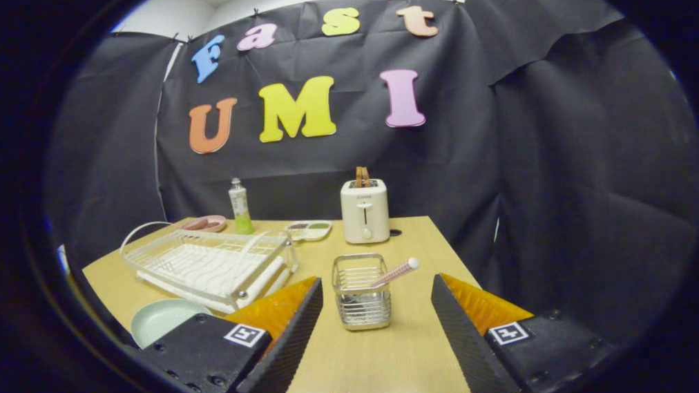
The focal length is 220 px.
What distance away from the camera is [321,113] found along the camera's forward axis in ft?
2.622

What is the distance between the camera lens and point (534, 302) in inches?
19.59

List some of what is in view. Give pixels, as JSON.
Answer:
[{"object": "counter", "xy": [373, 360]}]

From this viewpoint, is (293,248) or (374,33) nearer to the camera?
(293,248)

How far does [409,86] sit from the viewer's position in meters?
0.745

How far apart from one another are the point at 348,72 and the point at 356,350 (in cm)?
95.2

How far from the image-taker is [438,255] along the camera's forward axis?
45.3 cm

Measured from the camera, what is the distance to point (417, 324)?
0.250 metres

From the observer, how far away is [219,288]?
32.2 cm

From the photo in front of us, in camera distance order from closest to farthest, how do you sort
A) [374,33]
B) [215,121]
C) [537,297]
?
[537,297], [374,33], [215,121]

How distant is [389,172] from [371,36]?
27.15 inches

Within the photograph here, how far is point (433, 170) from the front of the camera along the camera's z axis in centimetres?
81.0

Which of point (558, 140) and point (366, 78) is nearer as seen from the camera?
point (558, 140)

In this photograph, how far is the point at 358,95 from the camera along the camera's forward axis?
77.3 cm

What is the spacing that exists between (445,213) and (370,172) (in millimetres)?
361

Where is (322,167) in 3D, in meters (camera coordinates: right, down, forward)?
(-0.106, -0.125, 0.839)

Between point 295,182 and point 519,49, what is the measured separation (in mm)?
1019

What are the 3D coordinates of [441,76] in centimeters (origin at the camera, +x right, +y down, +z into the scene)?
(35.5, -56.2, 71.6)
